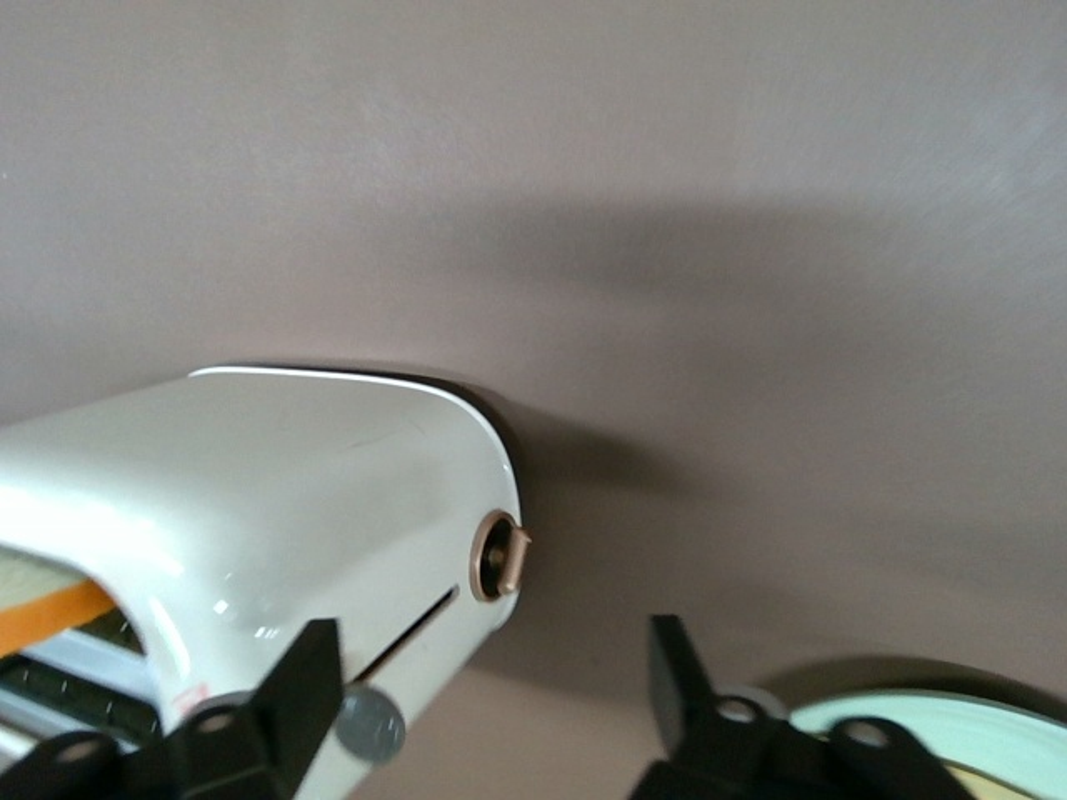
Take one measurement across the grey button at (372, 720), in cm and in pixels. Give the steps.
Real size ≈ 2.1 cm
Opposite edges: (359, 760), (382, 692)
Size in pixels = √((382 − 359)² + (760 − 692)²) = 72 px
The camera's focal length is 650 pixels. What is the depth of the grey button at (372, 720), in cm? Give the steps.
Distance from the camera = focal length × real size / size in pixels = 650 × 2.1 / 72 = 19.0 cm
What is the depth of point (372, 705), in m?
0.183
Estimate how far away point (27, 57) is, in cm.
38.2
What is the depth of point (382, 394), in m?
0.301
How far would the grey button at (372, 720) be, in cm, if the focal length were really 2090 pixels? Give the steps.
Distance from the camera = focal length × real size / size in pixels = 2090 × 2.1 / 72 = 61.0 cm
